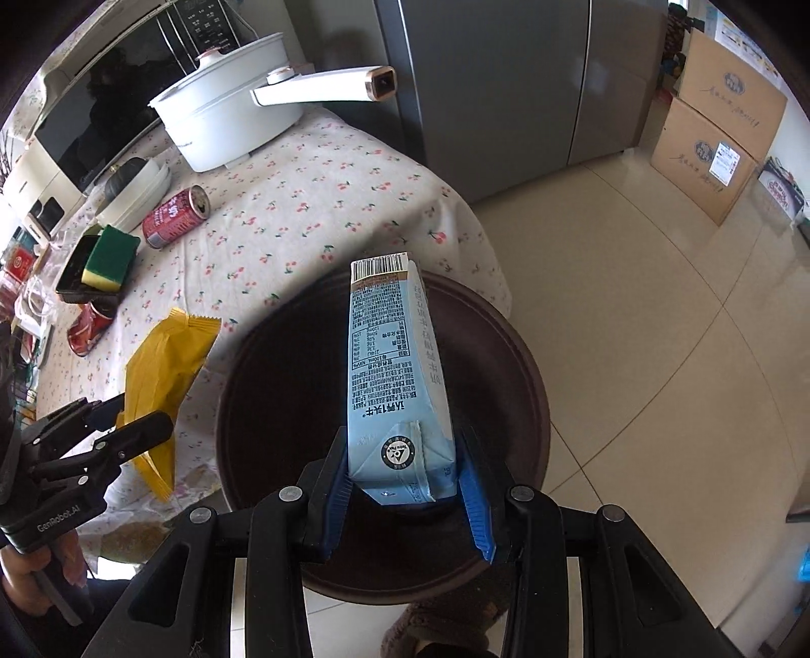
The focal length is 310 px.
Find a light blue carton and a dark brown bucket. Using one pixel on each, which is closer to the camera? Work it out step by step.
Light blue carton: pixel (400, 433), depth: about 10.1 cm
Dark brown bucket: pixel (282, 405), depth: about 29.3 cm
Depths: 10.1 < 29.3
Answer: light blue carton
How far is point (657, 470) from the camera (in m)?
0.388
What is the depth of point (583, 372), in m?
0.471
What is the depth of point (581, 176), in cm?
63.8
